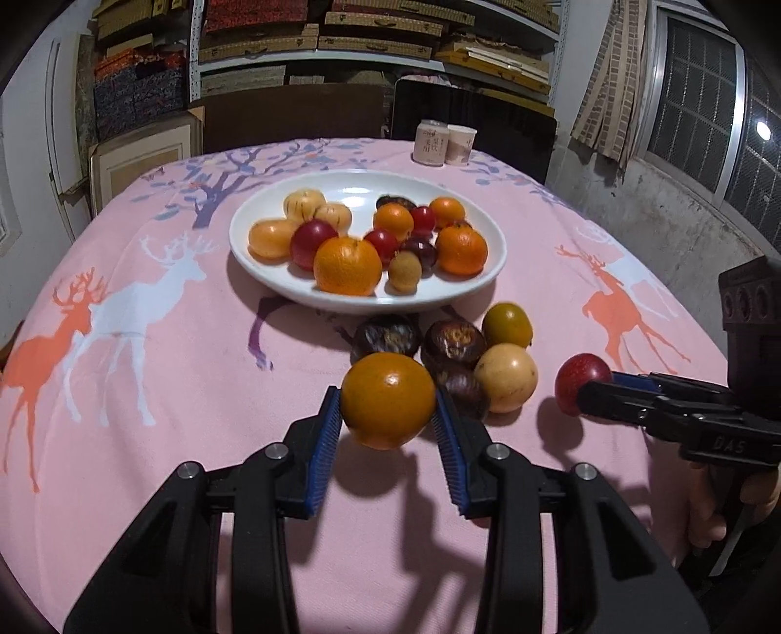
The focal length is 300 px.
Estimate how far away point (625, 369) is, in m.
0.195
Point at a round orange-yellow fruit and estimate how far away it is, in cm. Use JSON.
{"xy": [389, 392], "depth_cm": 10.3}
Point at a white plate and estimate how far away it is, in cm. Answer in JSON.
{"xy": [356, 188], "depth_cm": 34.9}
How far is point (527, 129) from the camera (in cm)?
127.8
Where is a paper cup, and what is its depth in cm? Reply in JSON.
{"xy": [462, 137], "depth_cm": 51.4}
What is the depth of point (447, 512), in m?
0.125
